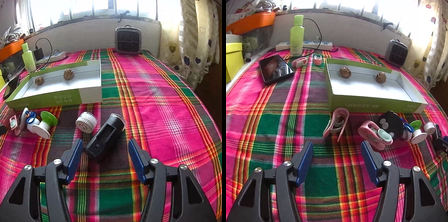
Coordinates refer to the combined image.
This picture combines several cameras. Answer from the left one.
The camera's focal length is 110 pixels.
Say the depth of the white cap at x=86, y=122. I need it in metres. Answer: 0.133 metres
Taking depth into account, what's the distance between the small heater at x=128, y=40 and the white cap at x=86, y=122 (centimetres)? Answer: 41.1 centimetres
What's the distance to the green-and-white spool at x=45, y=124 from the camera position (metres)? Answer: 0.133 metres
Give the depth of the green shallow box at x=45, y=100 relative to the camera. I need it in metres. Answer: 0.176 metres
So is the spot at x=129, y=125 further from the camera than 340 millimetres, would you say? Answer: no
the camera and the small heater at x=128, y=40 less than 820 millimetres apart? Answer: yes
